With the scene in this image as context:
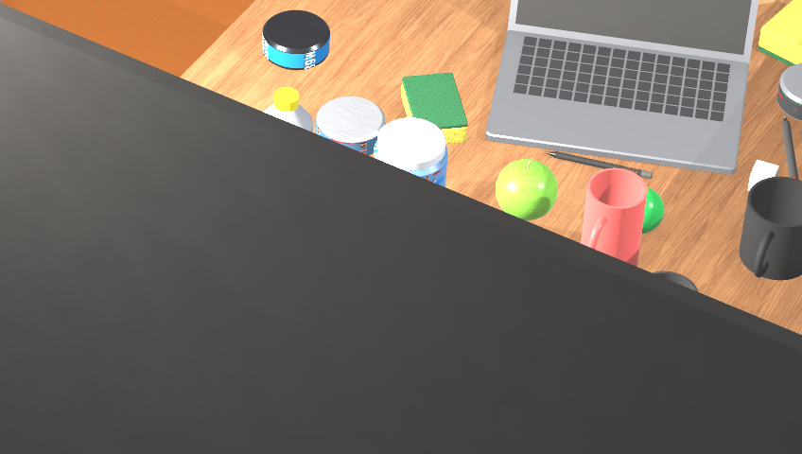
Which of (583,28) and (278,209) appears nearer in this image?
(278,209)

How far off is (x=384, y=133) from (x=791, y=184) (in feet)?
1.595

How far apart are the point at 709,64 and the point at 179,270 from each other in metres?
0.867

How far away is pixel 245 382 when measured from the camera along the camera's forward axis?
132.46 inches

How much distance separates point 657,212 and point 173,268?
625mm

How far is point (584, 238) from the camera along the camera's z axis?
3.555 m

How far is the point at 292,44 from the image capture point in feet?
12.465

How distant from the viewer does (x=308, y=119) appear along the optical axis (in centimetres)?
359.5

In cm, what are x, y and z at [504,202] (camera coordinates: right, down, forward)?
(12.3, -2.9, 360.4)

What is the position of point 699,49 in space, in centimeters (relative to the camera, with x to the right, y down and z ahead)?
(37.9, -22.5, 385.2)

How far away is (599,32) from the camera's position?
3861 mm

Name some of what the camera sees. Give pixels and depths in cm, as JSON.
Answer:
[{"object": "can", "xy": [296, 40], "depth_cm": 380.6}, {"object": "sponge", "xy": [436, 103], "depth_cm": 373.5}]

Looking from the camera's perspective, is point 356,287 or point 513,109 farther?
point 513,109

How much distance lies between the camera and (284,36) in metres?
3.811

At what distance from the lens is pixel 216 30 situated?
5.252m

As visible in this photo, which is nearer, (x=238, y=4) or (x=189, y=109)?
(x=189, y=109)

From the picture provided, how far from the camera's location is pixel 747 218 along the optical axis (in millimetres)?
3557

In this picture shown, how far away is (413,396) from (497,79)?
2.259ft
